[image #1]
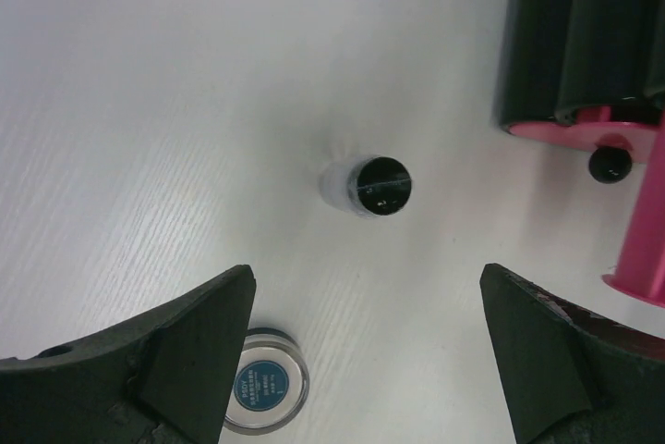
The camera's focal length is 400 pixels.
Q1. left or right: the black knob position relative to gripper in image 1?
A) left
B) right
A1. B

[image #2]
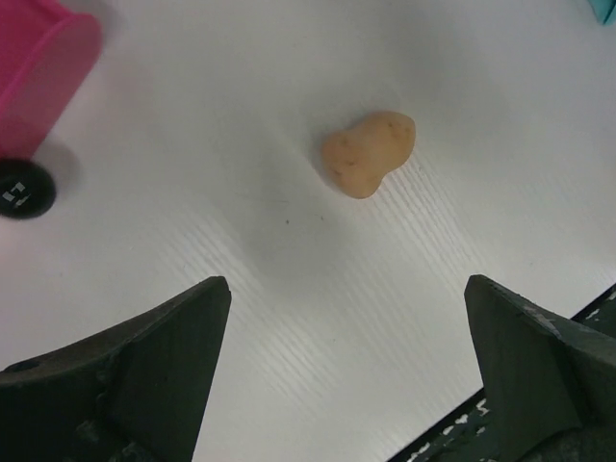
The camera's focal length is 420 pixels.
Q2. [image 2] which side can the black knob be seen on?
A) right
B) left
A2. B

